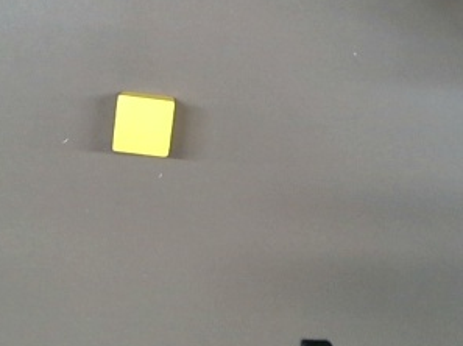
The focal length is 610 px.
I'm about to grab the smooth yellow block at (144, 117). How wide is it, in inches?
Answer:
1.9
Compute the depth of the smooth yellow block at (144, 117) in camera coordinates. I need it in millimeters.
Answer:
524
